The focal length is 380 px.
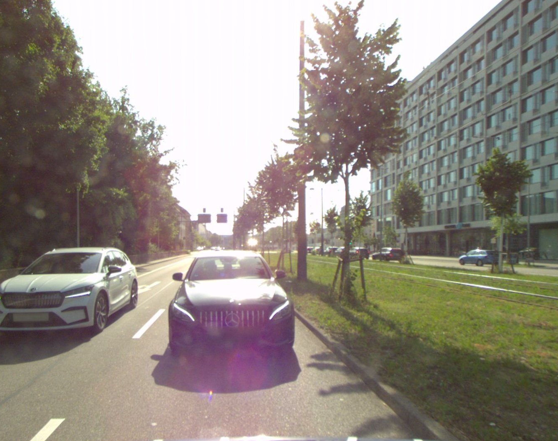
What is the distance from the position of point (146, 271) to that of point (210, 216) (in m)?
39.7

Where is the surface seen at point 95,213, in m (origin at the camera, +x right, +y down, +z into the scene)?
(-11.70, -0.45, 22.64)

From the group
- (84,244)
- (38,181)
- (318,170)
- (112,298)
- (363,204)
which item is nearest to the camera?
(112,298)

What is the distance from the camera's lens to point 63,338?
18.3ft

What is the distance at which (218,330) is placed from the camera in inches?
182

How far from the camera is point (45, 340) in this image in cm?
547

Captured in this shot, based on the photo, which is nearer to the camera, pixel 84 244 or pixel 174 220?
pixel 84 244

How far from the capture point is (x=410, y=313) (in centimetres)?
910

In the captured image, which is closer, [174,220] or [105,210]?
[105,210]

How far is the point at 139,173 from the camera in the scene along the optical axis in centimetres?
2726

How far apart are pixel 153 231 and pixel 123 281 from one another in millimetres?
38186

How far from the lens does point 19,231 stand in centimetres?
1538

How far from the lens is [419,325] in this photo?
25.1 feet

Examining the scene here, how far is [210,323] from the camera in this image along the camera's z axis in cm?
469

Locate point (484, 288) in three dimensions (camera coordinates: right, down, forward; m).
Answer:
(6.92, 2.41, 14.01)

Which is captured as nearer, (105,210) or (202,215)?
(105,210)

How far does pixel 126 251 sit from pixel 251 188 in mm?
12974

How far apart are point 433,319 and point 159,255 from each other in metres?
37.5

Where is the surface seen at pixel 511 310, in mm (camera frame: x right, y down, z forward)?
(5353, 2144, 9621)

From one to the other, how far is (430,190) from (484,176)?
49038mm

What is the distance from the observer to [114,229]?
23.3 metres

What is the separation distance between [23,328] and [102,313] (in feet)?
4.52

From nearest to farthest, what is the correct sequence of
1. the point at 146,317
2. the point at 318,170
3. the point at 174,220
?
the point at 146,317, the point at 318,170, the point at 174,220
